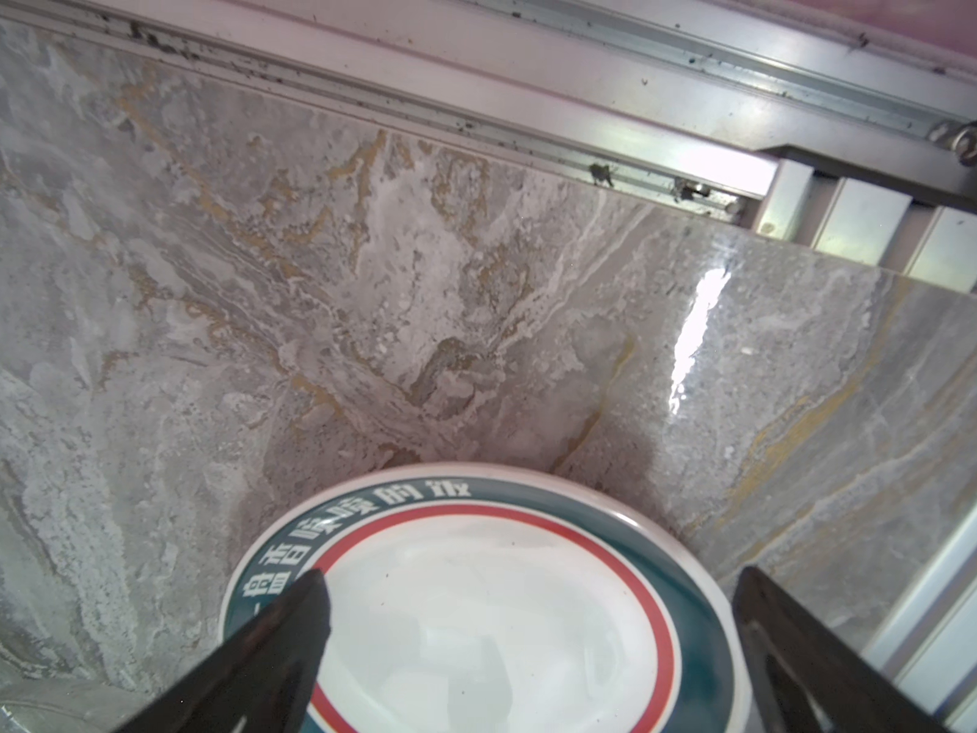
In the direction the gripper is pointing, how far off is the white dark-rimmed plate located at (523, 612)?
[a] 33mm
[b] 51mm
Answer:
a
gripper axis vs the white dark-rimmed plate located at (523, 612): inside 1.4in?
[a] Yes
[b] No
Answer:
b
